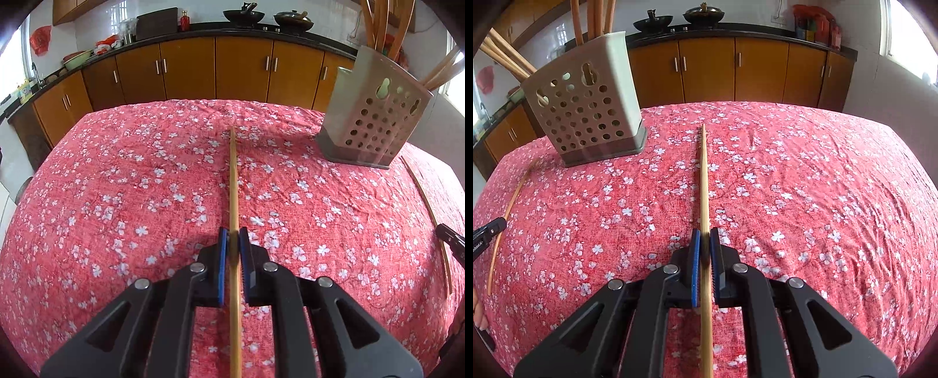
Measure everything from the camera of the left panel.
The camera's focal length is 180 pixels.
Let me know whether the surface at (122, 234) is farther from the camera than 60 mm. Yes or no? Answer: yes
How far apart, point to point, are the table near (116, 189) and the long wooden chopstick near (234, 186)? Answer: about 118 mm
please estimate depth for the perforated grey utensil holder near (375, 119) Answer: about 136 mm
